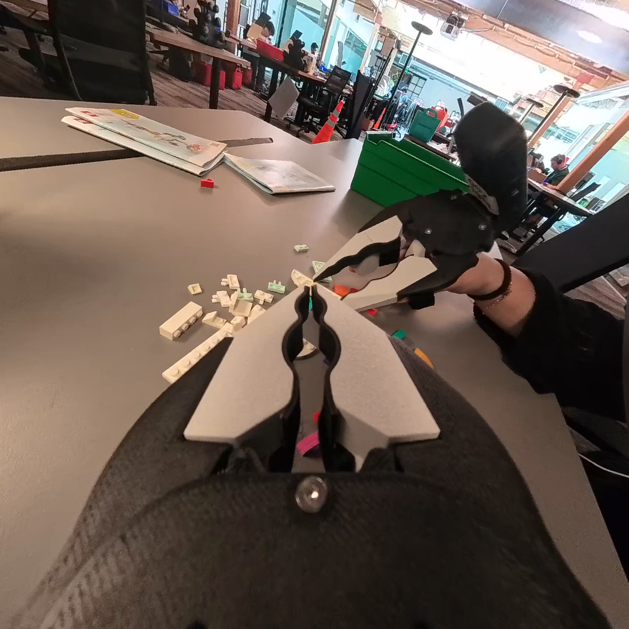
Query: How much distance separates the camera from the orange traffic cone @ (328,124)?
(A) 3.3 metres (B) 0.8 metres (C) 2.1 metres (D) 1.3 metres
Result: A
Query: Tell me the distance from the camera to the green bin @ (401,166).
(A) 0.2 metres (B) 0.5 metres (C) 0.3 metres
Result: B
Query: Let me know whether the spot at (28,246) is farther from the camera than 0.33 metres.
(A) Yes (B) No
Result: B
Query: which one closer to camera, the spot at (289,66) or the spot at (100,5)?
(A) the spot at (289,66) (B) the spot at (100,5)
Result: B
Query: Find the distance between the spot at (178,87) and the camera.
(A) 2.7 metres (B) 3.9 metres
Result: B
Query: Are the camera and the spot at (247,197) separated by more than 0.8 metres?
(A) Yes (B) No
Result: B
